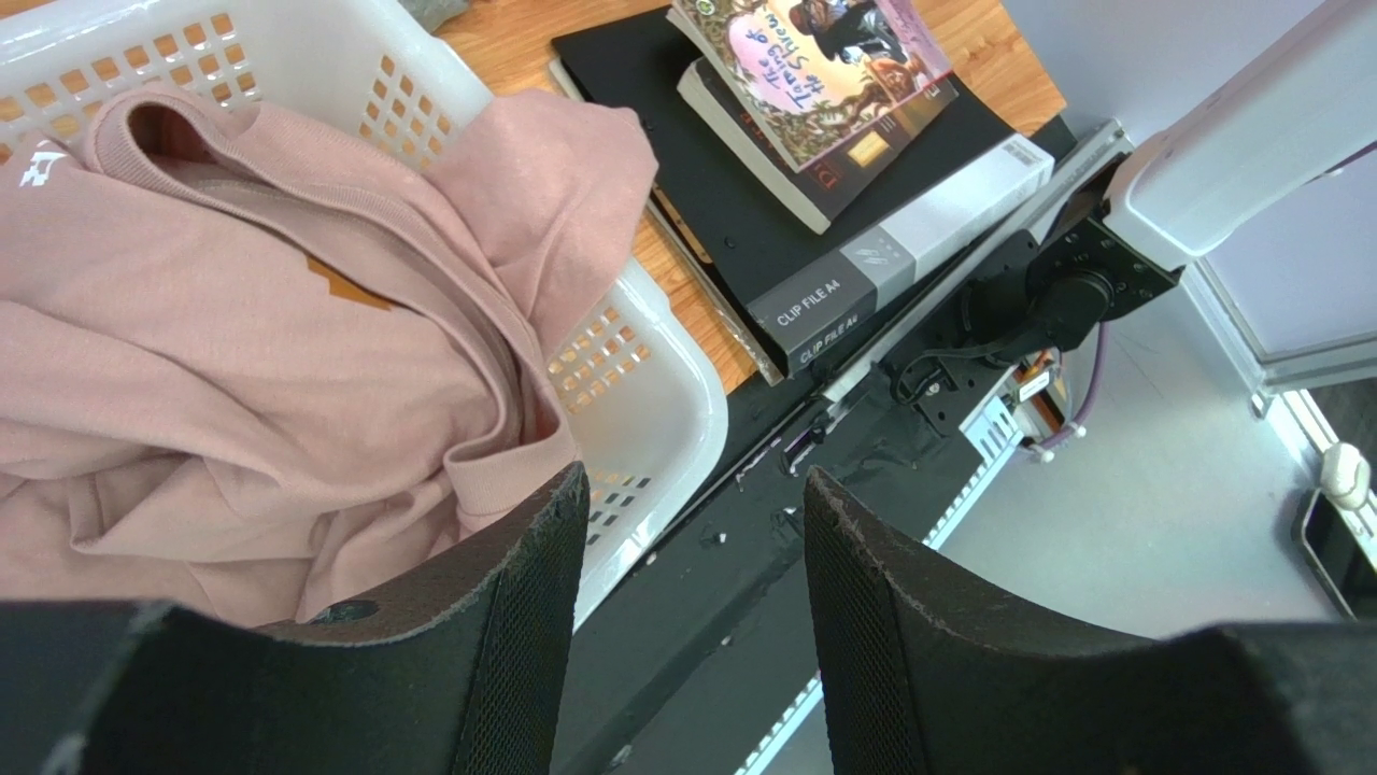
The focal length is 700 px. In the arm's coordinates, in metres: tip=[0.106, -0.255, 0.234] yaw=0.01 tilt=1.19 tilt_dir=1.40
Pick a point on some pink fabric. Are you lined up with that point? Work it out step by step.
Pink fabric: at (280, 421)
Spot straight below the gripper: (506, 544)
Offset right in the picture ≈ -0.096 m
Offset up in the picture ≈ 0.033 m
Picture right, in the arm's axes = (cos(yaw), sin(yaw)) = (cos(0.01), sin(0.01)) = (1.000, 0.010)
Picture up, in the arm's axes = (-sin(yaw), cos(yaw)) = (-0.010, 1.000)
Move = offset right × picture right + offset up × picture up = -0.096 × (1.000, 0.010) + 0.033 × (-0.010, 1.000) = (-0.096, 0.032) m
New position = tip + move = (0.106, -0.255) + (-0.096, 0.032) = (0.010, -0.223) m
Length of the move = √((-0.096)² + 0.032²) = 0.101 m
Lined up (within 0.02 m)? 0.101 ≥ 0.02, so no
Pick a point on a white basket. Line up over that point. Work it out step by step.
White basket: at (341, 60)
Spot straight below the gripper: (506, 544)
Offset right in the picture ≈ -0.097 m
Offset up in the picture ≈ 0.186 m
Picture right, in the arm's axes = (cos(yaw), sin(yaw)) = (cos(0.01), sin(0.01)) = (1.000, 0.010)
Picture up, in the arm's axes = (-sin(yaw), cos(yaw)) = (-0.010, 1.000)
Move = offset right × picture right + offset up × picture up = -0.097 × (1.000, 0.010) + 0.186 × (-0.010, 1.000) = (-0.099, 0.185) m
New position = tip + move = (0.106, -0.255) + (-0.099, 0.185) = (0.007, -0.070) m
Length of the move = √((-0.099)² + 0.185²) = 0.210 m
Lined up before moving (within 0.02 m)? 0.210 ≥ 0.02, so no
